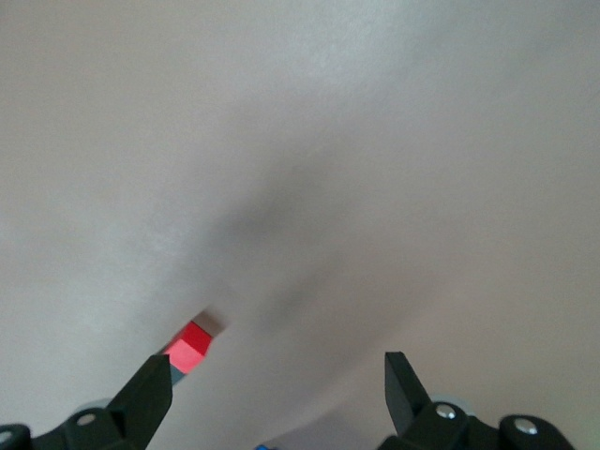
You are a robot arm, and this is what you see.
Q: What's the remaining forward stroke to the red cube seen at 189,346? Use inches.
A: About 8.9 in, forward only.
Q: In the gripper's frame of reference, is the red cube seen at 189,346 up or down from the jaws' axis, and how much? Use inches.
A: You'd move 3.9 in down.
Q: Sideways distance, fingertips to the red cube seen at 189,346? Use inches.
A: 4.4 in to the left or so.
